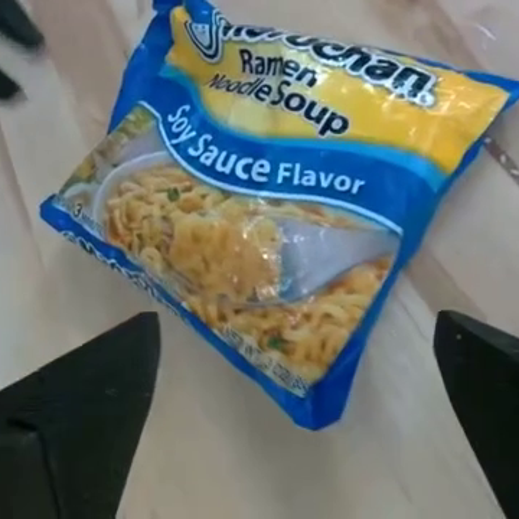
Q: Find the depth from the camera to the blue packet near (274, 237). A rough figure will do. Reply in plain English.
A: Measured from the camera, the blue packet near (274, 237) is 14 cm away.
